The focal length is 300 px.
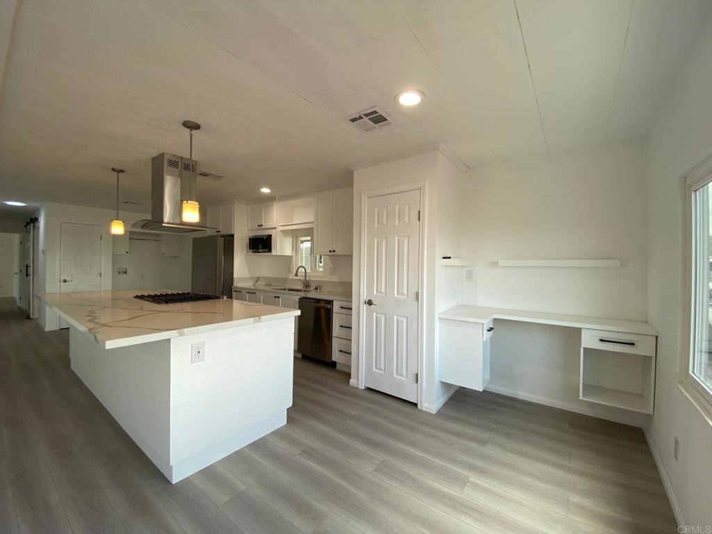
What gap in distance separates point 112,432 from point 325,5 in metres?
3.14

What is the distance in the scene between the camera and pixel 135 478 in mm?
1846

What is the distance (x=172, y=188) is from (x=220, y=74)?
59.9 inches

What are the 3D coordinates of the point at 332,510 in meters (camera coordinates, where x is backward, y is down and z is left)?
(-1.64, 1.32, 0.13)

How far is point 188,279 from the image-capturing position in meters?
7.70

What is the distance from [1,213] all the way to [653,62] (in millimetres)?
10481

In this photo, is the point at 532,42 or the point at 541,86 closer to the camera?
the point at 532,42

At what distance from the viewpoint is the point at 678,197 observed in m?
1.77

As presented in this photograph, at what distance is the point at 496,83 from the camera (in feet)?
5.87

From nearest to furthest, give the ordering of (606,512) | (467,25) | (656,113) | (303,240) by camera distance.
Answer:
(467,25)
(606,512)
(656,113)
(303,240)

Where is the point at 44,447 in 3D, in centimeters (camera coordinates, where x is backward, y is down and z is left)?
(-213, 127, 219)

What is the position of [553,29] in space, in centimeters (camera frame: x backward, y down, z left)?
(-138, -109, -91)

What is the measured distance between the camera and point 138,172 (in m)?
3.61

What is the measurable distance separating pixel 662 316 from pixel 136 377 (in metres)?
3.68

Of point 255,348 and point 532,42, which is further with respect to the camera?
point 255,348

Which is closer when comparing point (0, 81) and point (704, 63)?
point (704, 63)

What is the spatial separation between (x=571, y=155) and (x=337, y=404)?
126 inches

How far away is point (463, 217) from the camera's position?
3367 millimetres

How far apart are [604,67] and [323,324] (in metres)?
3.47

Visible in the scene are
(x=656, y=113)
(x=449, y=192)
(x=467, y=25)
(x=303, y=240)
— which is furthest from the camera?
(x=303, y=240)

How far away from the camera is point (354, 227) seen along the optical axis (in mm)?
3258

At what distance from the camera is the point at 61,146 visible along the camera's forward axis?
9.29 feet

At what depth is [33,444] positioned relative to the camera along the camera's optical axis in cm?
215
